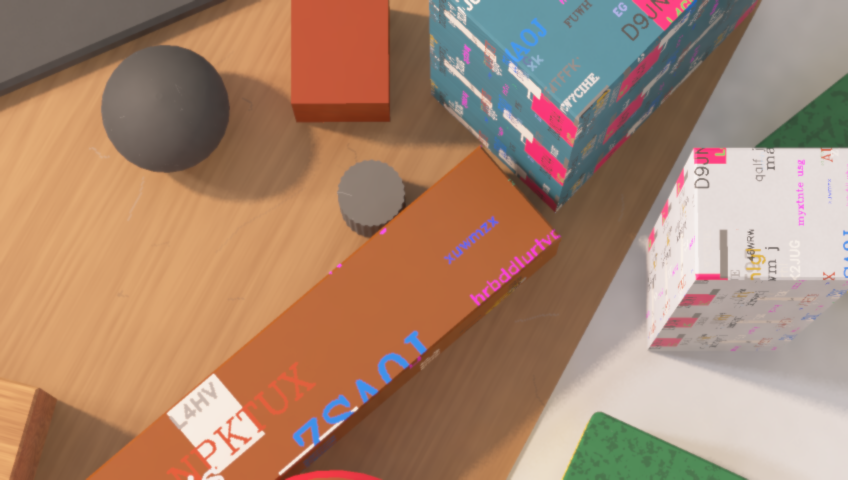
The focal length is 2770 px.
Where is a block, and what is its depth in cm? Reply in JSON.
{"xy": [340, 60], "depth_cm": 91.6}
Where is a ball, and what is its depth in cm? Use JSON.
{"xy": [165, 108], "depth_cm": 90.5}
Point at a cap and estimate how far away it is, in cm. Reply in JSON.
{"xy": [370, 196], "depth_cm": 91.6}
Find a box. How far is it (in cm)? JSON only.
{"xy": [747, 249], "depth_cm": 75.6}
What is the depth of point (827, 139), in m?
0.92
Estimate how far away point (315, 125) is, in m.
0.95
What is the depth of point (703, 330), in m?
0.88
